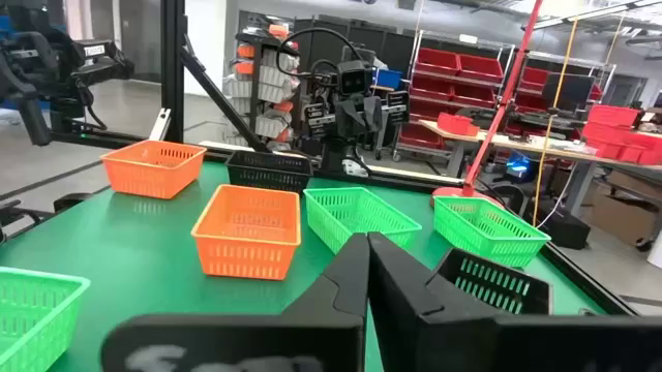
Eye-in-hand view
The straight-line distance between the gripper tips and the red-orange basket seen at (246, 228) is 371 mm.
